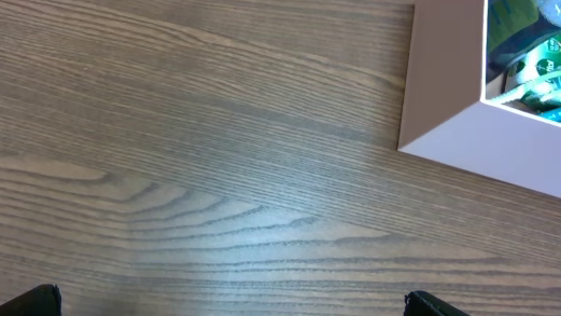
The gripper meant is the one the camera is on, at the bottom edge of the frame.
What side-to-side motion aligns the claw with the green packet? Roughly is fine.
right: 323 mm

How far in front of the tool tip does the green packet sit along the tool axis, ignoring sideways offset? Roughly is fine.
302 mm

